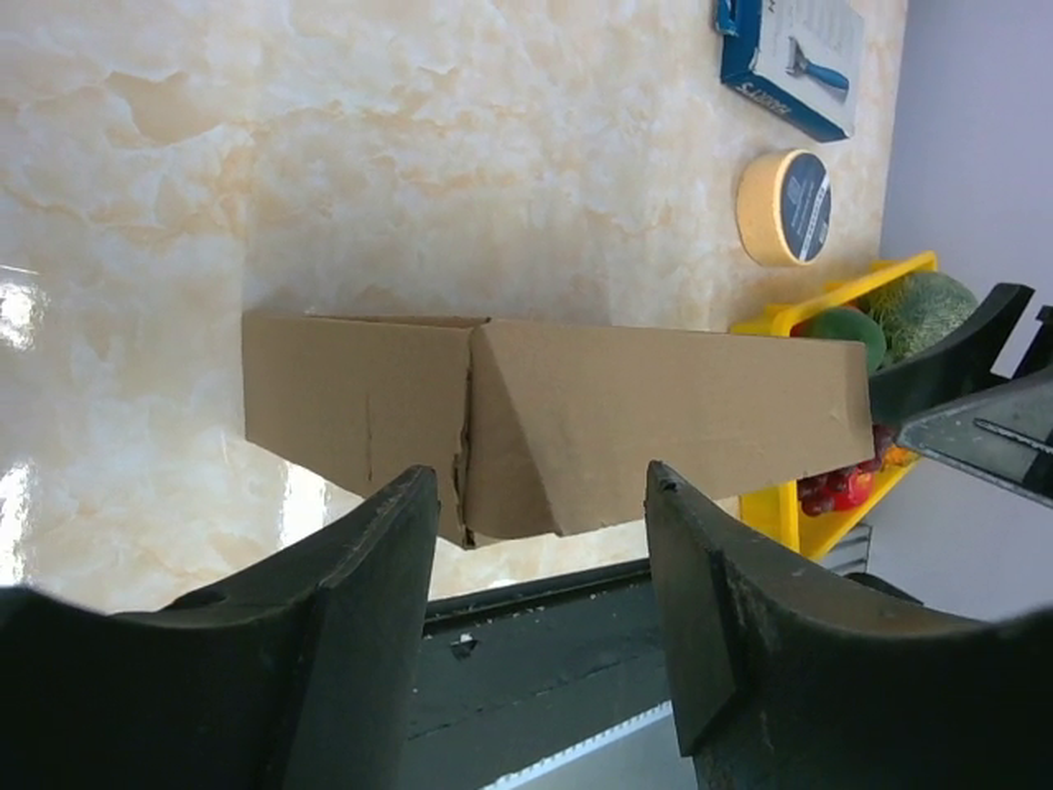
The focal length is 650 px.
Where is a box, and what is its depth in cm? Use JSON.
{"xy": [538, 420], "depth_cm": 17.7}
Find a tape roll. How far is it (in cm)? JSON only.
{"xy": [783, 188], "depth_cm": 54.5}
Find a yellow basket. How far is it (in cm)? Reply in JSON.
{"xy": [774, 514], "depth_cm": 58.8}
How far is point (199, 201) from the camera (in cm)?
28.4
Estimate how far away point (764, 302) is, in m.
0.617
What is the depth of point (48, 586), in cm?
26.2
